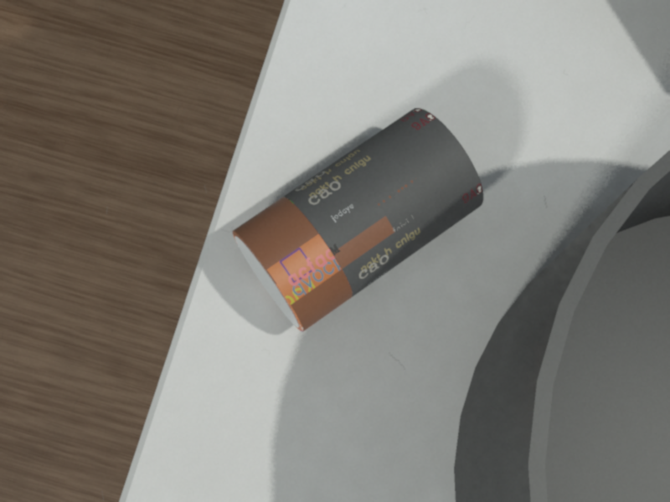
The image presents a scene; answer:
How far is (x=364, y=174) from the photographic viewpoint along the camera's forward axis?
0.243 metres

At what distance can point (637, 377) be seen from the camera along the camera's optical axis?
0.860 ft

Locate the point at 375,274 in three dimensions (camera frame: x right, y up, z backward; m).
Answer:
(0.011, -0.006, -0.248)

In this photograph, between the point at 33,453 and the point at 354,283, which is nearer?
the point at 354,283

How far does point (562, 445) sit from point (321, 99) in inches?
4.78

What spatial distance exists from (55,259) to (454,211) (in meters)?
0.938

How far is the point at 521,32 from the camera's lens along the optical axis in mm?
289

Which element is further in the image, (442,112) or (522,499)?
(442,112)

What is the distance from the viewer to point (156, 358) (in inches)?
43.00

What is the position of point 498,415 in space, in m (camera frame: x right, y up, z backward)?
(0.035, -0.035, -0.202)

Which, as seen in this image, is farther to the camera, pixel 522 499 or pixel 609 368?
pixel 609 368

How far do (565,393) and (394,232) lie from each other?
0.068 metres

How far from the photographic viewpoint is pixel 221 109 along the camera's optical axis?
1166mm

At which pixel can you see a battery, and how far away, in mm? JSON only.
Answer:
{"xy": [360, 217], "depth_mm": 240}

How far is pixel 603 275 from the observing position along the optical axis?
0.268 m

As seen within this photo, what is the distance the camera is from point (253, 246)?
0.781ft

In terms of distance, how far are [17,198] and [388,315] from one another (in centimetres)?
95.2

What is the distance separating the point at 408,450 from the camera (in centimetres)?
25.9
